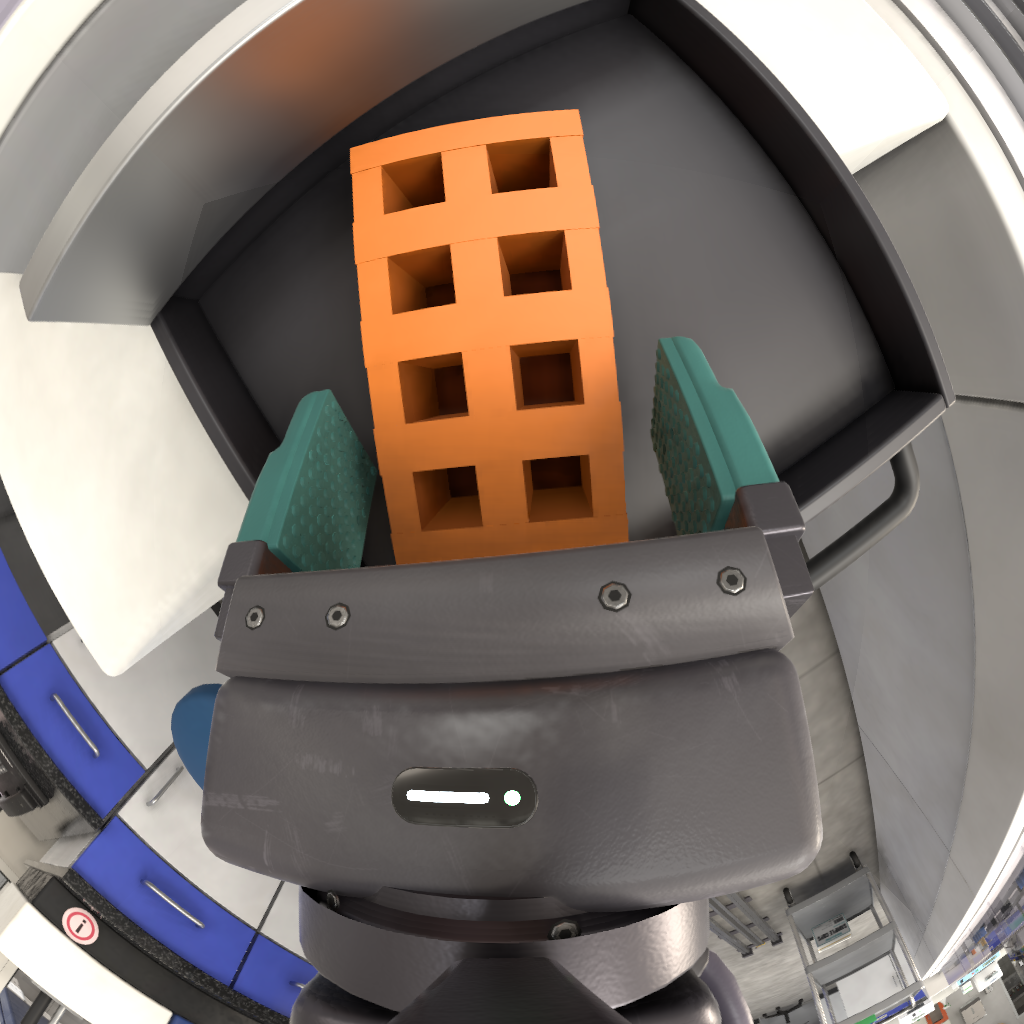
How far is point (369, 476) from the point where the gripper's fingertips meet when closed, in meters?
0.047

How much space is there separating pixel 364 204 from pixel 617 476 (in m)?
0.104

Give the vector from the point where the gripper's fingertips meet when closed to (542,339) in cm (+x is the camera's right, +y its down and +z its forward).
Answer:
(1.2, -1.4, -1.8)

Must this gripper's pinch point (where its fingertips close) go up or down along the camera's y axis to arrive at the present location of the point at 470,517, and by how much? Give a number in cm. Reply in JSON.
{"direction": "down", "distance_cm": 3.1}

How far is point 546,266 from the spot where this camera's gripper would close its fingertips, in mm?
55

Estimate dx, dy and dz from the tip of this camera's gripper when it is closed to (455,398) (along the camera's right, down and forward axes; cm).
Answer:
(-1.6, -1.0, 2.7)

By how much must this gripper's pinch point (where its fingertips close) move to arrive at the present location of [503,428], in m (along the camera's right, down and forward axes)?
(0.002, 0.008, -0.012)

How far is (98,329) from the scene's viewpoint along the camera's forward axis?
17.0 cm

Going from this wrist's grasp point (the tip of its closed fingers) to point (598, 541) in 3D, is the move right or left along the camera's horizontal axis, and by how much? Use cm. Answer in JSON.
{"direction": "right", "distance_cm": 2.7}

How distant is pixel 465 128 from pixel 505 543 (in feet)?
0.391

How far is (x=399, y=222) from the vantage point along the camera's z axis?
0.103 metres

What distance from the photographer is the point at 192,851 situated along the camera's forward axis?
584 millimetres

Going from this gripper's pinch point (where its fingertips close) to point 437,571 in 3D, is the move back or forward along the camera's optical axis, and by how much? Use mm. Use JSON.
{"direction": "back", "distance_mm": 58}

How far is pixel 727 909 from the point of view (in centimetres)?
141.7

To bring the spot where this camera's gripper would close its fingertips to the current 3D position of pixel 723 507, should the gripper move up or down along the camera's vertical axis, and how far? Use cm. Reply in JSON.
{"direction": "down", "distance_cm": 2.9}

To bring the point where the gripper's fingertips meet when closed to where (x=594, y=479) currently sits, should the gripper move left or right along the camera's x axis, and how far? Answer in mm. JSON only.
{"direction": "right", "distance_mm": 26}

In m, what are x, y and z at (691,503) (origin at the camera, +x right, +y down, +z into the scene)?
(0.041, -0.002, 0.098)

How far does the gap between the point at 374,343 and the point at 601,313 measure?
2.36 inches

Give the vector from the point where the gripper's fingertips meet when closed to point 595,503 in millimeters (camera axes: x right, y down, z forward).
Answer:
(26, 27, -8)

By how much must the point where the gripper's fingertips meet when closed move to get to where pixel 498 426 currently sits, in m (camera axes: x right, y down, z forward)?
(0.000, 0.007, -0.012)
